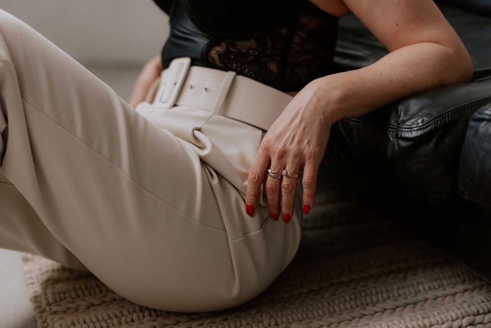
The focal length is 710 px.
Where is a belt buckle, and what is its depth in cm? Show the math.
Location: (172, 82)
Opposite edges: (160, 106), (184, 57)
Apparent span = sqrt((184 - 160)**2 + (106 - 57)**2) = 55 px
Physical span ~ 7.3 cm
Depth = focal length * physical span / apparent span = 710 * 7.3 / 55 = 94.2 cm
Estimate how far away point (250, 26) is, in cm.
90.1
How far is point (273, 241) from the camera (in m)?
0.878
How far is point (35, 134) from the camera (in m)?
0.758
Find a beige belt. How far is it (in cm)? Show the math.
Location: (220, 93)
Opposite edges: (160, 79), (284, 108)
Apparent span = sqrt((284 - 160)**2 + (108 - 79)**2) = 127 px
Physical span ~ 16.2 cm
Depth = focal length * physical span / apparent span = 710 * 16.2 / 127 = 90.6 cm
